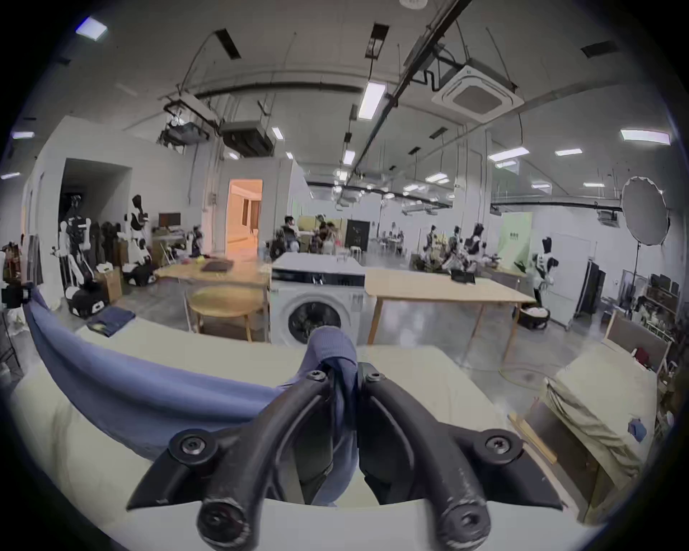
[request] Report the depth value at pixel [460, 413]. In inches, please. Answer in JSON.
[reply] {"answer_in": 20.3}
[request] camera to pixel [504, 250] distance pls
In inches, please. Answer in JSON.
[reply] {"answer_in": 148.0}
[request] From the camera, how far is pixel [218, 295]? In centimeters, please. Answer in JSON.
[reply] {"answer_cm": 162.7}
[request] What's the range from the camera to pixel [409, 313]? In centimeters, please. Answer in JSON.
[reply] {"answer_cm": 291.7}
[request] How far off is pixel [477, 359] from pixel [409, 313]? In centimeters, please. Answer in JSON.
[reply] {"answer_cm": 128.0}
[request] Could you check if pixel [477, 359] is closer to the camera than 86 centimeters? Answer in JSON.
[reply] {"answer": false}
